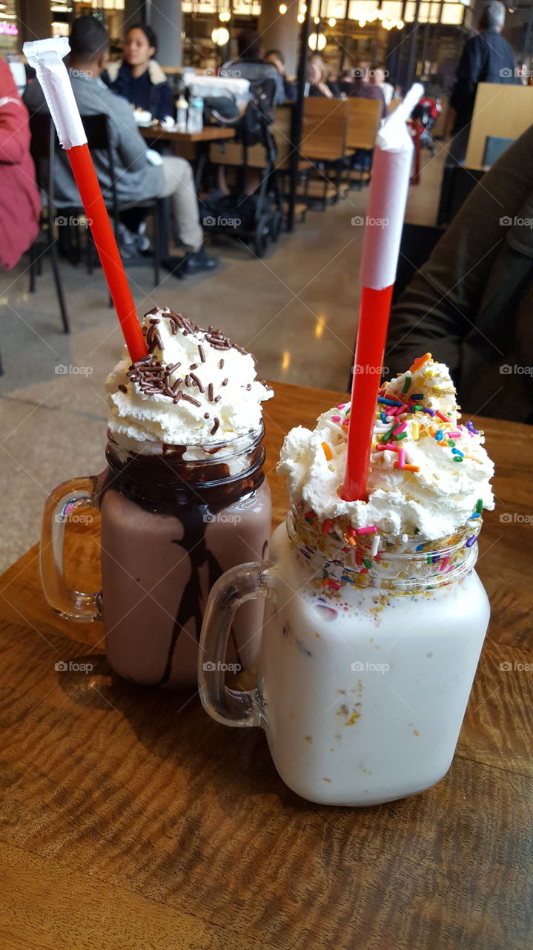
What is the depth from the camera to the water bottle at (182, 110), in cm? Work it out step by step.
Edges: (182, 93), (181, 132)
Actual size across the view ≈ 25.2 cm
Apparent size = √((182 − 181)² + (132 − 93)²) = 39 px
Focal length ≈ 720 px
Distance from the camera = focal length × actual size ÷ apparent size = 720 × 25.2 ÷ 39 = 465.2 cm
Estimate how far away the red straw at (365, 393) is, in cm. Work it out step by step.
Edges: (376, 289), (353, 501)
Actual size across the view ≈ 12.4 cm
Apparent size = √((376 − 353)² + (501 − 289)²) = 213 px
Distance from the camera = focal length × actual size ÷ apparent size = 720 × 12.4 ÷ 213 = 41.9 cm
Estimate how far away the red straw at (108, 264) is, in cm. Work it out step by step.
Edges: (76, 145), (142, 359)
Actual size across the view ≈ 17.4 cm
Apparent size = √((142 − 76)² + (359 − 145)²) = 224 px
Distance from the camera = focal length × actual size ÷ apparent size = 720 × 17.4 ÷ 224 = 55.9 cm
